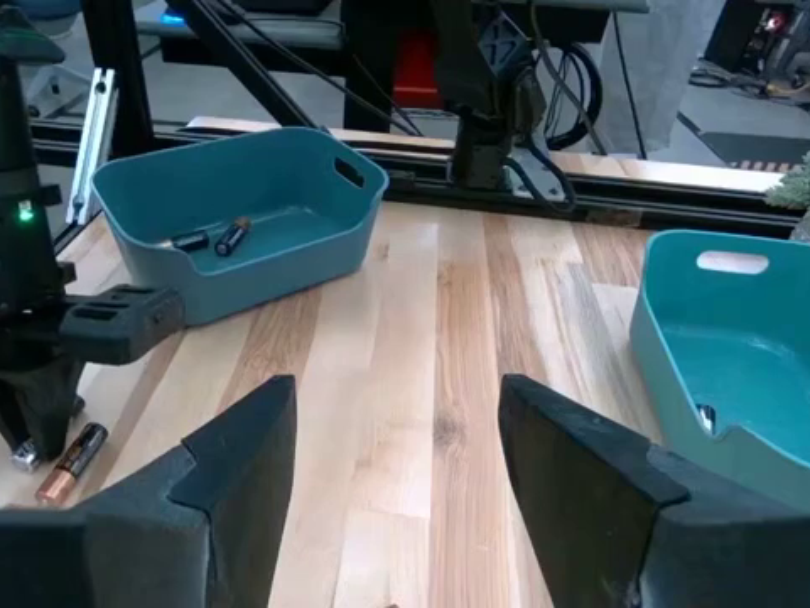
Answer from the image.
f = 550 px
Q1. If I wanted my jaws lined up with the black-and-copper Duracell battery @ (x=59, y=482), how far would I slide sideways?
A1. left 161 mm

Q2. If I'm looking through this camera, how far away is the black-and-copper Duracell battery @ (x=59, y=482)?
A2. 288 mm

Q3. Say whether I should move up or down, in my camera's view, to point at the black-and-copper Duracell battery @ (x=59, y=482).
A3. down

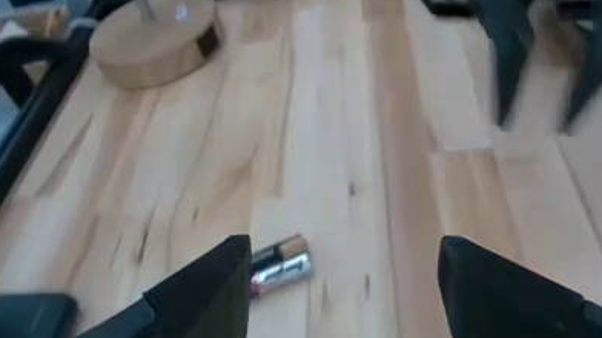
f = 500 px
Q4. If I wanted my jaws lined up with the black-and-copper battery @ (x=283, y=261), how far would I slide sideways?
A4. left 23 mm

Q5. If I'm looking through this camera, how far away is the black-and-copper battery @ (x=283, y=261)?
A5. 314 mm

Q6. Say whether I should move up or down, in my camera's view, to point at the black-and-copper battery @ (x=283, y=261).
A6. down

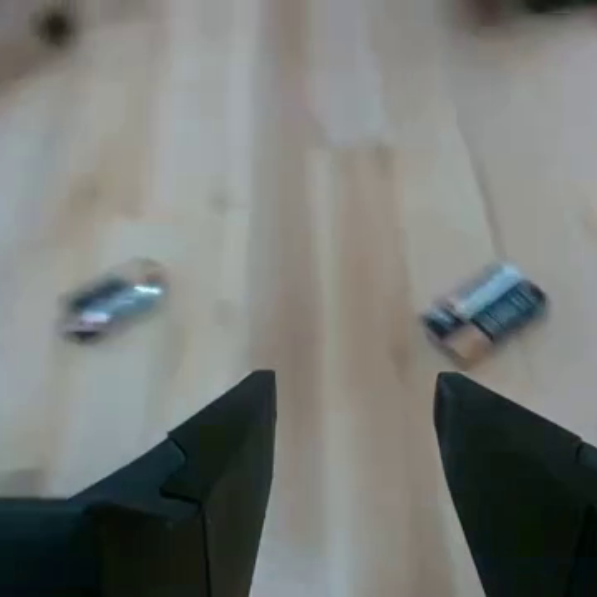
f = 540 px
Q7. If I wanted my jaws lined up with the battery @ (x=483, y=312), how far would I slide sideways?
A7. right 64 mm

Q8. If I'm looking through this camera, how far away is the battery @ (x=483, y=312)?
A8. 233 mm

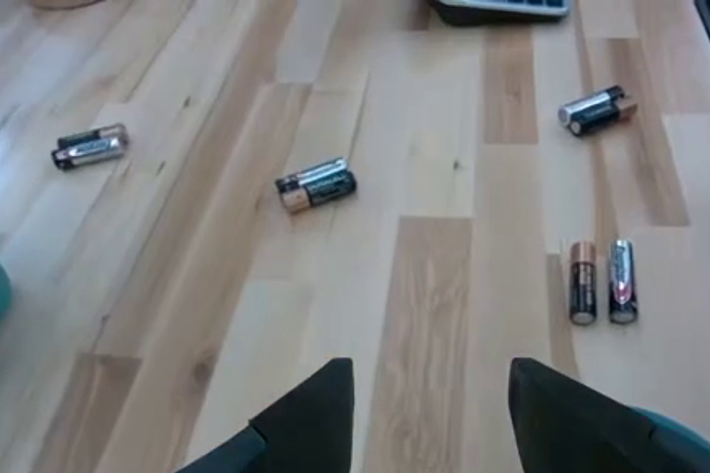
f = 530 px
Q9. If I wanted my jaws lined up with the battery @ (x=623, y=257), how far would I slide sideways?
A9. right 124 mm

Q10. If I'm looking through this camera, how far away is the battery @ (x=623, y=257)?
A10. 292 mm

